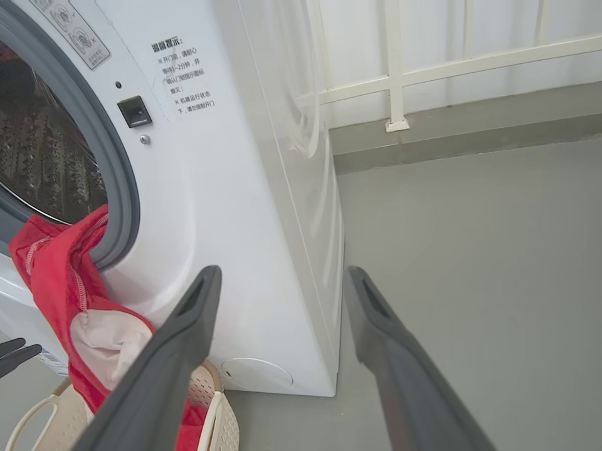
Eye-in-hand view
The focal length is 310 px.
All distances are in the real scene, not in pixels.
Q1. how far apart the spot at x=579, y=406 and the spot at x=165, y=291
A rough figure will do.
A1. 508 mm.

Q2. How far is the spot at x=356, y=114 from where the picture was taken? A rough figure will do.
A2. 955 mm.

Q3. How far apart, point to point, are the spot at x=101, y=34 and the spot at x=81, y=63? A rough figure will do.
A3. 31 mm.

